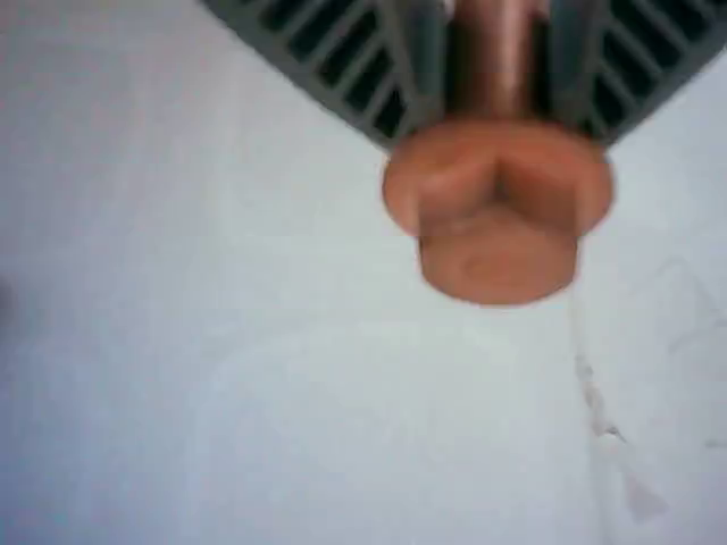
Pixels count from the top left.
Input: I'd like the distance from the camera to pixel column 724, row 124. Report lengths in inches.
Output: By my estimate, pixel column 724, row 124 is 7.2 inches from the camera.
